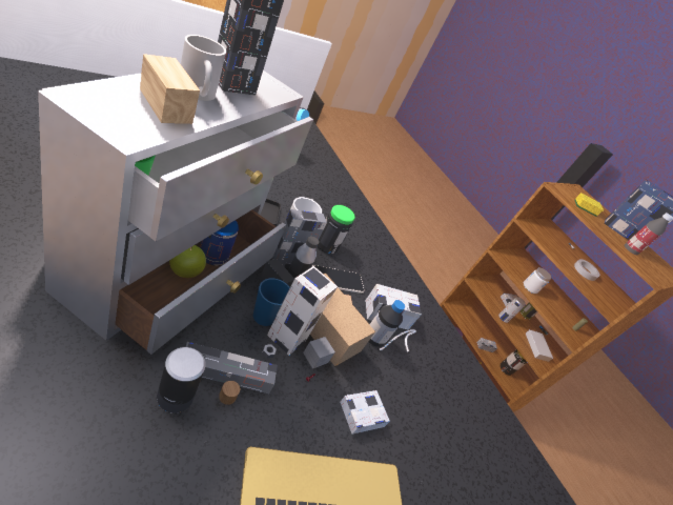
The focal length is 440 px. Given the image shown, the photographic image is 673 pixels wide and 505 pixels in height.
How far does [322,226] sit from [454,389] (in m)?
0.53

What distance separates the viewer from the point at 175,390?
29.62 inches

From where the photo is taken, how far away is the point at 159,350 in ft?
2.89

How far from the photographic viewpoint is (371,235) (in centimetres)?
146.4

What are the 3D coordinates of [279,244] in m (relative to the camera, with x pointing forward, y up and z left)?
(1.139, 0.020, 0.149)

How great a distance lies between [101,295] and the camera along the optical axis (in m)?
0.78

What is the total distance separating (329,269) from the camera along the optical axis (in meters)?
1.25

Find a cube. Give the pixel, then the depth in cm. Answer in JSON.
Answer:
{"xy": [319, 352], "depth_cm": 97.7}

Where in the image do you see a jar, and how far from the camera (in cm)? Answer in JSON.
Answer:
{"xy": [335, 228], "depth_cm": 124.2}

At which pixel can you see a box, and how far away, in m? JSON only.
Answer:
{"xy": [237, 368], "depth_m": 0.876}

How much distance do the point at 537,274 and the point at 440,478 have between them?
126.5 cm

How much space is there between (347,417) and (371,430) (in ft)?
0.20

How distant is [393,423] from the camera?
38.43 inches

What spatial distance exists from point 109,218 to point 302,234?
1.689ft

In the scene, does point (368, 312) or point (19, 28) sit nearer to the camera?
point (368, 312)

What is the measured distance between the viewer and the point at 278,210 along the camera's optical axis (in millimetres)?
1353

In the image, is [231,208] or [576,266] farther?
[576,266]

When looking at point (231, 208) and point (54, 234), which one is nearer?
point (54, 234)

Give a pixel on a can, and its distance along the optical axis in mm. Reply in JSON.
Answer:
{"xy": [180, 379], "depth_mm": 731}

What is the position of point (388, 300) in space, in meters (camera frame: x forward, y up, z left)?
(1.151, -0.125, -0.136)

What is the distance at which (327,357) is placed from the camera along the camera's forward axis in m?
0.99
